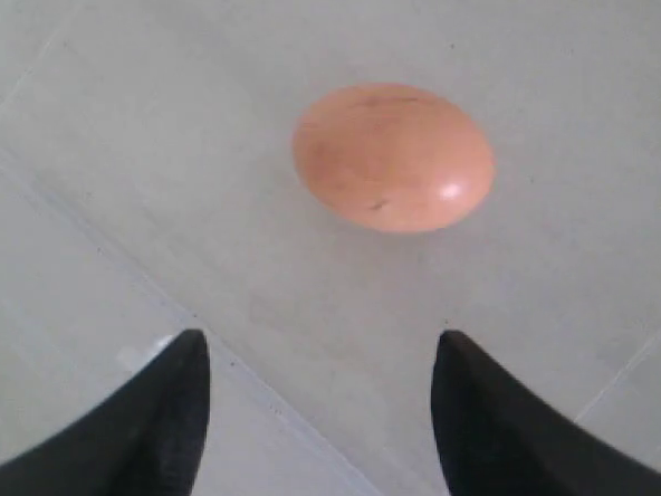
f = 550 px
From the lens, pixel <609, 267> is about 18.0 centimeters away.
Of pixel <505, 117> and pixel <469, 493>, the more distant from the viewpoint is pixel <505, 117>.
From the viewpoint of this photo, pixel <192, 137> is 19.9 centimeters away.
A straight line from pixel <609, 267> to pixel <640, 187> would be 2.7 centimeters long.
From the viewpoint of this photo, pixel <640, 187> is 17.7 centimeters away.
Pixel <633, 260> lies at roughly 17.8 centimeters from the camera.
